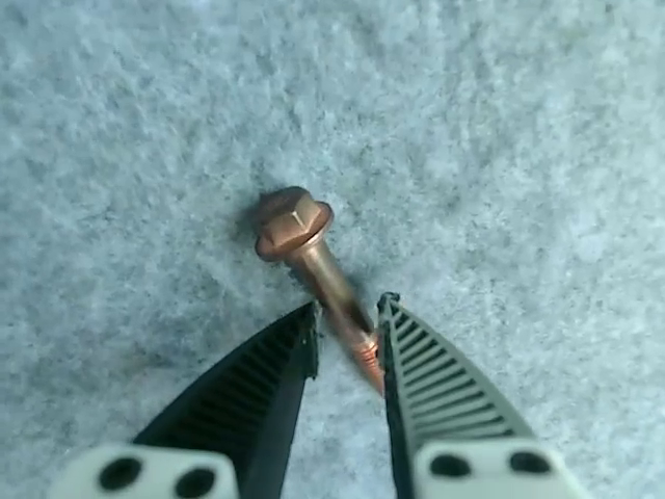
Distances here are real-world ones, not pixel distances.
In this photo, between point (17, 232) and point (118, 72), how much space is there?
0.144 ft

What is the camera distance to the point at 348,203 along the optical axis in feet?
0.395

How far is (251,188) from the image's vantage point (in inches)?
4.49

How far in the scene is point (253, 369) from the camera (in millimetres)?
102

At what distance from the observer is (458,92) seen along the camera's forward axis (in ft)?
0.376

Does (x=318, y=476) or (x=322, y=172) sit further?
(x=318, y=476)

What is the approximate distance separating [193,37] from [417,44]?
0.050 m

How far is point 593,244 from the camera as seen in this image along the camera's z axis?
0.461ft

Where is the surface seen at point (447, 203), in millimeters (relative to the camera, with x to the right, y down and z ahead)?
(31, -12, 126)

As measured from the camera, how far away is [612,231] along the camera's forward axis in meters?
0.140

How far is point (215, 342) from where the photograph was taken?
129mm

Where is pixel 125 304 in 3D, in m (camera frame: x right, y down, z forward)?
(-0.053, 0.014, 0.119)

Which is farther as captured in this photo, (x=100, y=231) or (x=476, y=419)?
(x=100, y=231)

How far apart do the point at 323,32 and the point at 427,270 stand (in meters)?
0.068

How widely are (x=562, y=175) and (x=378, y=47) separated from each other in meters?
0.063

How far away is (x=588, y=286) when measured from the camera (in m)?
0.147

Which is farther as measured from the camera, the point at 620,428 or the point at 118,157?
the point at 620,428

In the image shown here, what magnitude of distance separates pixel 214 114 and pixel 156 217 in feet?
0.093

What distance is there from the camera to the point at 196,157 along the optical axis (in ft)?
0.357

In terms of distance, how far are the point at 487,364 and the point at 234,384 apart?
0.089 m

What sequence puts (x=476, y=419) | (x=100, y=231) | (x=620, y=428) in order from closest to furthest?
(x=476, y=419)
(x=100, y=231)
(x=620, y=428)

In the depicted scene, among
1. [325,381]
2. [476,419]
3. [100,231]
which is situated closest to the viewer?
[476,419]

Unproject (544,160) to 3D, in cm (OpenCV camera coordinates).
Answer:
(5.7, -2.4, 12.6)
